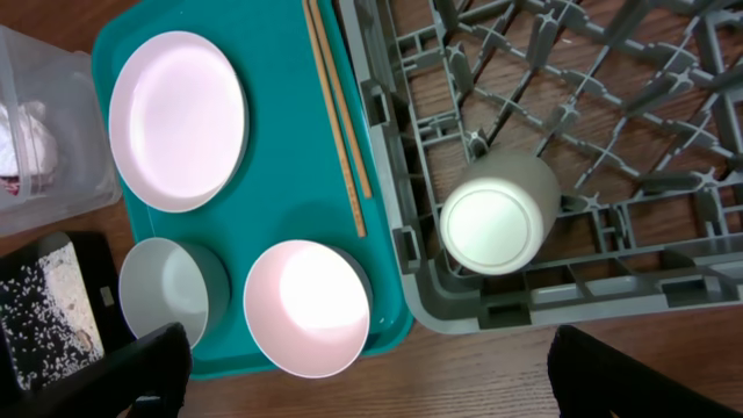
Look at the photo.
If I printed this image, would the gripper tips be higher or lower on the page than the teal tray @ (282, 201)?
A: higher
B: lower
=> B
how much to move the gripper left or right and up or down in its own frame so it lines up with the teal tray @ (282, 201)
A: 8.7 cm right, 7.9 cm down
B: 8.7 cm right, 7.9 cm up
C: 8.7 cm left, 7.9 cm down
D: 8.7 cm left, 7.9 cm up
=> C
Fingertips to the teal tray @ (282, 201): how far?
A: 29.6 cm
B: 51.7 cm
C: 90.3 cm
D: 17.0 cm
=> A
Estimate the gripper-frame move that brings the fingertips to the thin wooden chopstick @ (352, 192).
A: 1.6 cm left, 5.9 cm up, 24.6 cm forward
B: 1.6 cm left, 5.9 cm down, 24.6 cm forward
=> B
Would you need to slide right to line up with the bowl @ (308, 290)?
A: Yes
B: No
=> B
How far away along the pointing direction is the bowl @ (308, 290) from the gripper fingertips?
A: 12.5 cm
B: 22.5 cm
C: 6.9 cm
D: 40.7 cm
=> B
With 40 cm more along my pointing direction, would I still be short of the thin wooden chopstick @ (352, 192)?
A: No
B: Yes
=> A
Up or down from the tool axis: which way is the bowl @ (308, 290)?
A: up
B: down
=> B
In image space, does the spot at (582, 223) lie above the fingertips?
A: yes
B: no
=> A
